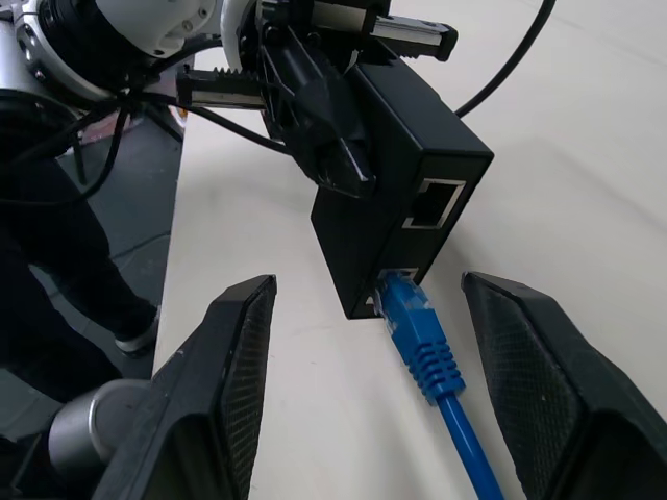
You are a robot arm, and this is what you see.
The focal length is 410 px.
Is point (227, 24) at a shallower depth than point (305, 336)?

Yep

How far off is point (376, 419) from whoever took this picture?

Approx. 17.0 cm

Depth of point (362, 24) from the viewer?

Approx. 13.5 cm

Estimate, in the real 3D scene, the distance from point (362, 24) to point (119, 127).

Approx. 19.3 cm

Looking at this photo, what's the depth of point (593, 377)?

Approx. 6.1 cm

what depth is point (643, 211) at

Approx. 21.0 cm

Give me the depth of point (119, 127).

Approx. 26.2 cm

